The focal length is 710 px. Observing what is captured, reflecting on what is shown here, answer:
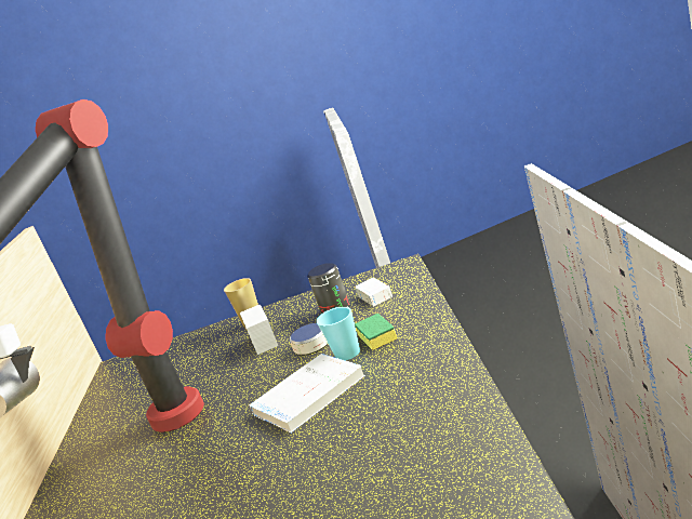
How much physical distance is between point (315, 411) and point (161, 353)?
1.086 feet

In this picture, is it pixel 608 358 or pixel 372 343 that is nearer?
pixel 372 343

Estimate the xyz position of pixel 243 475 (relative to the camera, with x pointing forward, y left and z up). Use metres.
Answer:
(1.226, 0.175, -0.370)

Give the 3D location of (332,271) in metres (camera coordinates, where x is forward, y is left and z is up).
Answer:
(1.670, 0.032, -0.029)

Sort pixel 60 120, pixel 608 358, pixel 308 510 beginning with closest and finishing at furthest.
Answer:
pixel 308 510
pixel 60 120
pixel 608 358

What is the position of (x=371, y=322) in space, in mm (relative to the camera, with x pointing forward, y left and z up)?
(1535, -55, -136)

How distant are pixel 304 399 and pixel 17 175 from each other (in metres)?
0.64

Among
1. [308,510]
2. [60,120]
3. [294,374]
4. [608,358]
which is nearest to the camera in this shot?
[308,510]

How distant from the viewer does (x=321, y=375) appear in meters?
1.41

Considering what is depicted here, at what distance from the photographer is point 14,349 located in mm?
1141

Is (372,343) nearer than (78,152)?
No

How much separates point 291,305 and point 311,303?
0.06 meters

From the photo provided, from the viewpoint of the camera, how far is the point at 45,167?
1.24 metres

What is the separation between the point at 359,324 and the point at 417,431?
401 mm

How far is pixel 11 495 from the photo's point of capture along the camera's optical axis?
4.297ft

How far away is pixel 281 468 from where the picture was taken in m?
1.21

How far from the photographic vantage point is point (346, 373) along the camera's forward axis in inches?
54.52

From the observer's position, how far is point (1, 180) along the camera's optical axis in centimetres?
119.5

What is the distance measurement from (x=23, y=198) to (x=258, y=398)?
567mm

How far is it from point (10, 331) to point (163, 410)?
1.319ft

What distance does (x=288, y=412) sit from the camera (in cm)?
132.2

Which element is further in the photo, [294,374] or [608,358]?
[608,358]

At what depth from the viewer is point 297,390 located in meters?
1.38
